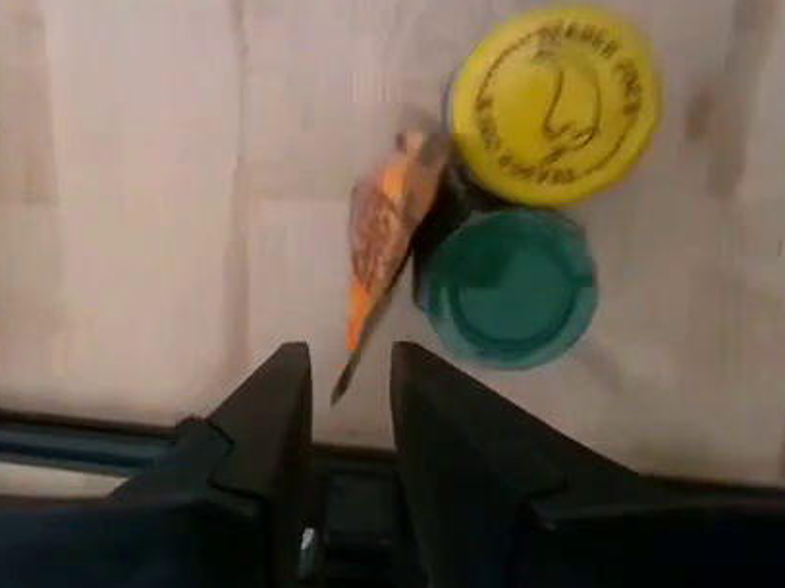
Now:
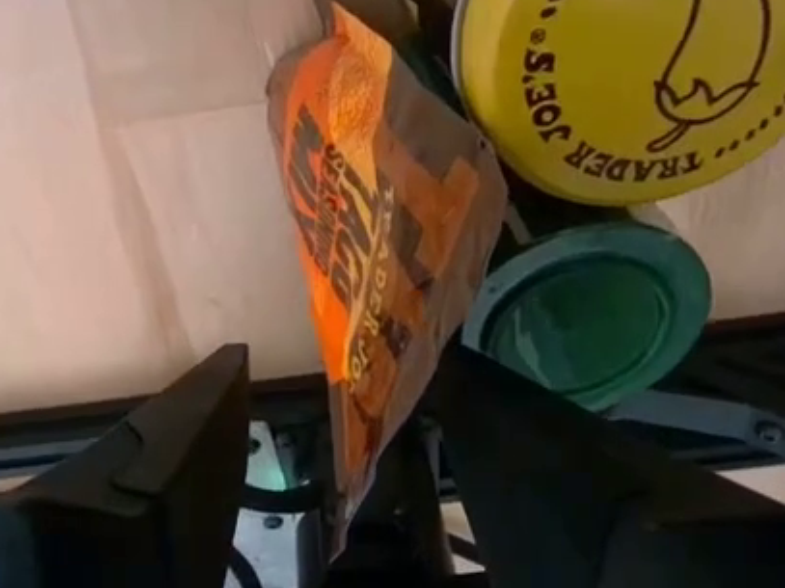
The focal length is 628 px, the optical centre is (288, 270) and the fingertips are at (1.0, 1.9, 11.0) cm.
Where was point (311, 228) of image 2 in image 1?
[360, 257]
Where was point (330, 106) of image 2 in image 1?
[387, 174]
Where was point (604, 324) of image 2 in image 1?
[527, 290]
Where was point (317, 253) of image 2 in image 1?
[361, 271]
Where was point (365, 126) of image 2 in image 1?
[401, 171]
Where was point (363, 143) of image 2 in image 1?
[398, 179]
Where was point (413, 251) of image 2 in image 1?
[409, 209]
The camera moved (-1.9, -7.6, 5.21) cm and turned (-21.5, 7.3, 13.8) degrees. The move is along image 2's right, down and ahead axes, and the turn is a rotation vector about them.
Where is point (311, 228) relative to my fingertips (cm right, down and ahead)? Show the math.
In image 1: (360, 257)
Lens distortion: small
Corrected for the turn = (360, 257) rotated by (21.5, -7.3, -13.8) degrees = (246, 2)
Parallax in y = 2 - 228 = -226 px
Pixels from centre = 2 - 270 = -268 px
Depth = (focal length × move down - pixels from centre × move ahead) / parallax = (628 × (-7.6) - (-268) × 5.21) / (-226) = (-4772.8 - (-1396.28)) / (-226) = -3376.52 / (-226) = 14.9 cm
Right of the camera = (x - centre x) × depth / focal length = (311 - 288) × 14.9 / 628 = 0.5 cm
Down from the camera = (y - centre y) × depth / focal length = (228 - 270) × 14.9 / 628 = -1.0 cm
From the fingertips = (right, down, depth) - fingertips = (0.5, -1.0, 14.9) - (1.0, 1.9, 11.0) = (-0.5, -2.9, 3.9) cm
Between the fingers? no
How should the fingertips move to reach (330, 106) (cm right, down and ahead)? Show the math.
In image 1: (387, 174)
Lens distortion: small
Corrected for the turn = (387, 174) rotated by (21.5, -7.3, -13.8) degrees = (254, -106)
Parallax in y = -106 - 106 = -212 px
Pixels from centre = -106 - 270 = -376 px
Depth = (focal length × move down - pixels from centre × move ahead) / parallax = (628 × (-7.6) - (-376) × 5.21) / (-212) = (-4772.8 - (-1958.96)) / (-212) = -2813.84 / (-212) = 13.3 cm
Right of the camera = (x - centre x) × depth / focal length = (330 - 288) × 13.3 / 628 = 0.9 cm
Down from the camera = (y - centre y) × depth / focal length = (106 - 270) × 13.3 / 628 = -3.5 cm
From the fingertips = (right, down, depth) - fingertips = (0.9, -3.5, 13.3) - (1.0, 1.9, 11.0) = (-0.1, -5.4, 2.3) cm
Between the fingers? no
